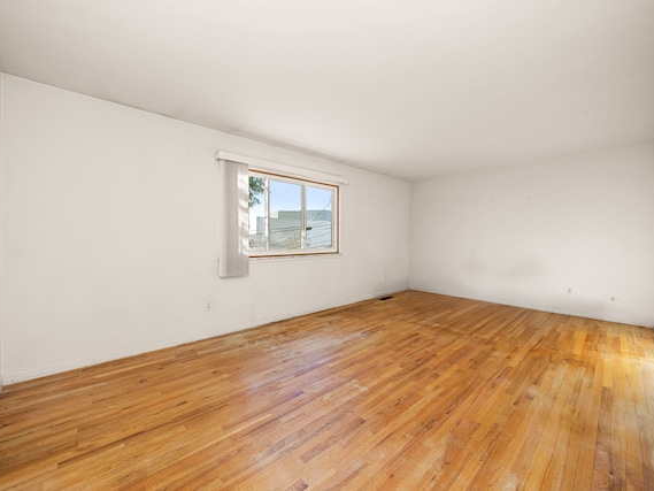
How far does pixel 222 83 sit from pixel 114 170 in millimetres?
1395

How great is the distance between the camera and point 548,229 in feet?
16.6

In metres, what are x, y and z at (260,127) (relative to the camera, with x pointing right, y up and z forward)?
(-0.80, 1.40, 3.39)

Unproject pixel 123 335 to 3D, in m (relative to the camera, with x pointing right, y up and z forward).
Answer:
(-2.06, -0.90, 2.82)

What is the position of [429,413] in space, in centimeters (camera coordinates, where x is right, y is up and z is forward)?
(71, -118, 208)

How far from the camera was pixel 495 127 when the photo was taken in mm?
3554

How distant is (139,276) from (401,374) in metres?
2.76

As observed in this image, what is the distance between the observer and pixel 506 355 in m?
3.13

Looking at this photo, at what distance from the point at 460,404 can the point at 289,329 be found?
2212mm

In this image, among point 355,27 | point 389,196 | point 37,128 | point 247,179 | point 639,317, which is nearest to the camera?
point 355,27

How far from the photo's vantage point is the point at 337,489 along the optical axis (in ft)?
4.65

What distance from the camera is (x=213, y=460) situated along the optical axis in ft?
5.16

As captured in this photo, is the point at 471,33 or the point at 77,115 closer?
the point at 471,33

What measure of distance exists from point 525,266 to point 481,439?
14.4ft

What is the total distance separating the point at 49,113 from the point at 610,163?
22.8ft

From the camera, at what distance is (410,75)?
2.37 meters

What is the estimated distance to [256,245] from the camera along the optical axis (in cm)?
406

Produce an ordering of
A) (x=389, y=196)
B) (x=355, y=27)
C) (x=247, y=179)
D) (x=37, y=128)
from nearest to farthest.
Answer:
1. (x=355, y=27)
2. (x=37, y=128)
3. (x=247, y=179)
4. (x=389, y=196)

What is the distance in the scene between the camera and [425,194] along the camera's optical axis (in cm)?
655

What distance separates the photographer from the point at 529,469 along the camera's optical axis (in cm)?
161

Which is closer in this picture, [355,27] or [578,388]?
[355,27]

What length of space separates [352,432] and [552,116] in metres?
3.72

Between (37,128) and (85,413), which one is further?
(37,128)
